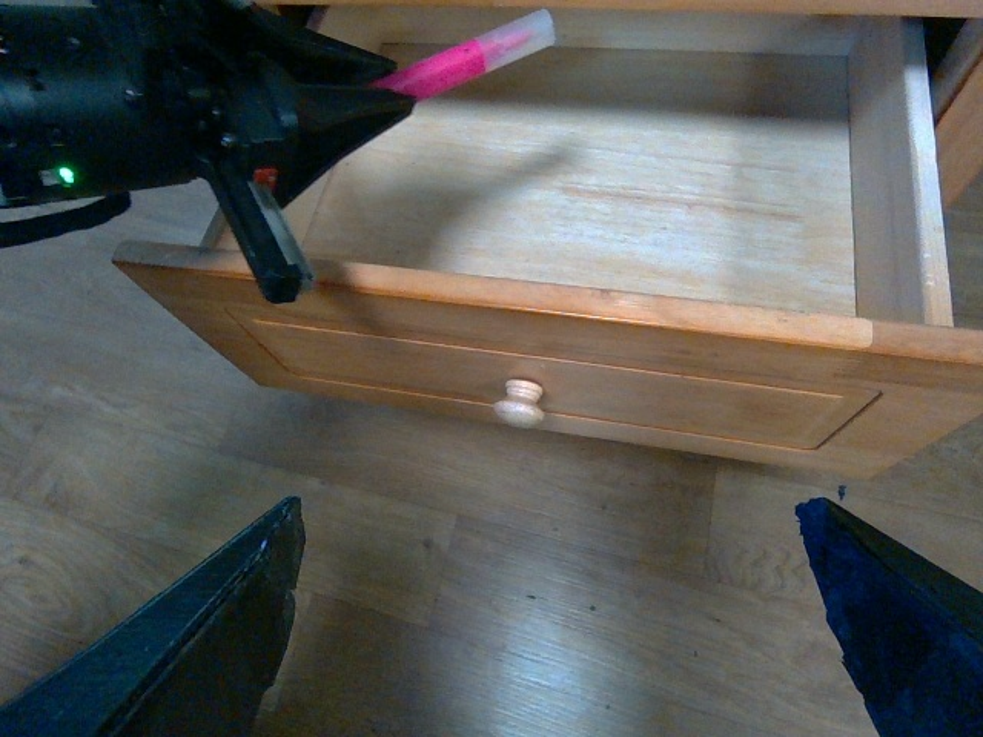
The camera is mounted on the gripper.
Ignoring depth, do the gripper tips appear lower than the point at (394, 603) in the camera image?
No.
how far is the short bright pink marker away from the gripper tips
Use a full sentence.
The gap between the jaw tips and the short bright pink marker is about 0.283 metres.
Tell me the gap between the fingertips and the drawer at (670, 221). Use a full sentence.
The straight-line distance between the gripper tips and the drawer at (670, 221) is 0.308 metres.
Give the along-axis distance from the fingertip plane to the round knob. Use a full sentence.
Along the tool axis, the round knob sits beyond the tool tip by 0.164 metres.
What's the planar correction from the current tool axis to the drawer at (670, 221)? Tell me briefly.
Move the gripper 0.098 metres right and 0.034 metres down.
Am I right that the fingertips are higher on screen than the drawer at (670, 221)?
No.
